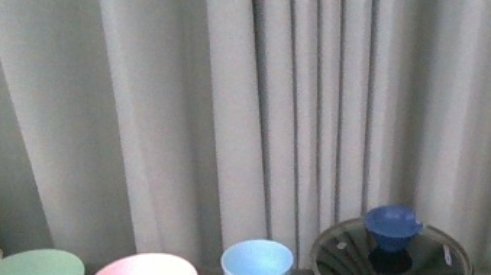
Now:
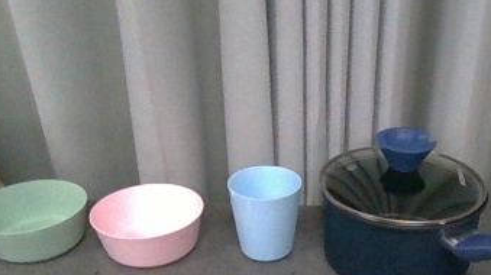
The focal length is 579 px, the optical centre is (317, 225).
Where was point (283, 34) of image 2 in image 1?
[274, 112]
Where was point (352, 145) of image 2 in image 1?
[343, 212]
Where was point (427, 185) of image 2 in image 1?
[415, 263]
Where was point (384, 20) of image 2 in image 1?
[372, 100]
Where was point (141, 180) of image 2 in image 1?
[137, 245]
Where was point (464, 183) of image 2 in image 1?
[450, 261]
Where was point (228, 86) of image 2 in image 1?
[221, 159]
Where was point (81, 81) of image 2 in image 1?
[78, 153]
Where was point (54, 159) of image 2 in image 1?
[51, 227]
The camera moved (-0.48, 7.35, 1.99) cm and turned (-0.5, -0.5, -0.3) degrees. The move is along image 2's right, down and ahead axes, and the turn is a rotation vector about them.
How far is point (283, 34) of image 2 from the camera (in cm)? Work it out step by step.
In image 1: (274, 112)
Lens distortion: small
With the camera's turn undone = (274, 112) rotated by (0.5, 0.5, 0.3) degrees = (280, 107)
Disparity in y = 107 - 34 = 73 px
Pixels from centre = 107 - 225 = -118 px
Depth = (focal length * move down - pixels from centre * move ahead) / disparity = (579 * 7.35 - (-118) * 1.99) / 73 = (4255.65 - (-234.82)) / 73 = 4490.47 / 73 = 61.5 cm
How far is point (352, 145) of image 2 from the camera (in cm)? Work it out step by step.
In image 1: (343, 212)
Lens distortion: small
With the camera's turn undone = (343, 212) rotated by (0.5, 0.5, 0.3) degrees = (348, 207)
Disparity in y = 207 - 145 = 62 px
Pixels from centre = 207 - 225 = -18 px
Depth = (focal length * move down - pixels from centre * move ahead) / disparity = (579 * 7.35 - (-18) * 1.99) / 62 = (4255.65 - (-35.82)) / 62 = 4291.47 / 62 = 69.2 cm
